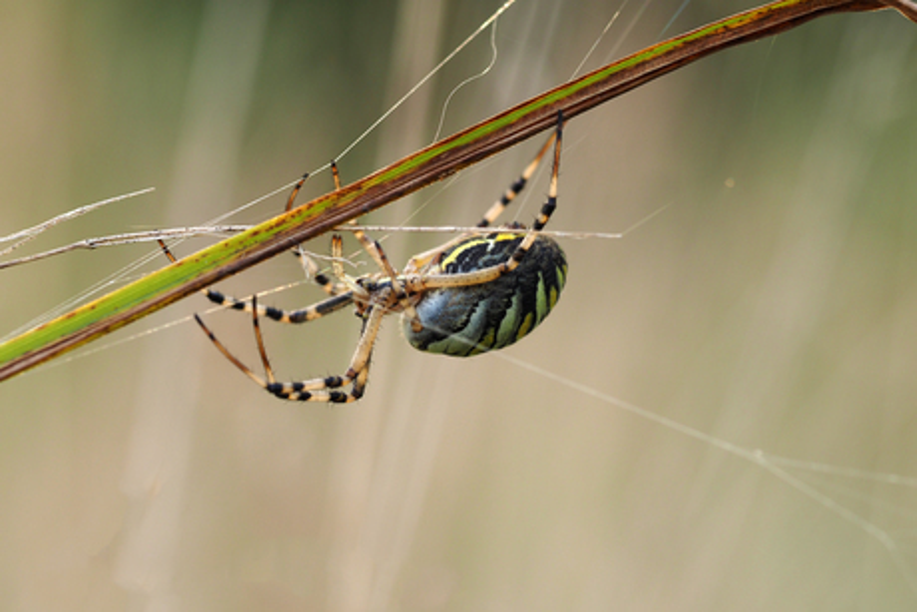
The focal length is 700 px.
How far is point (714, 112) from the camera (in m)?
0.07
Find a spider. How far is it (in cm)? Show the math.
Position in the image: (429, 294)
Opposite edges: (226, 357), (561, 250)
Apparent size = √((561 - 226)² + (357 - 250)²) = 352 px
True size ≈ 2.2 cm
Depth = focal length × true size / apparent size = 700 × 2.2 / 352 = 4.4 cm
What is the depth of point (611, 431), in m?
0.07
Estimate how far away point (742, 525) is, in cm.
6.5
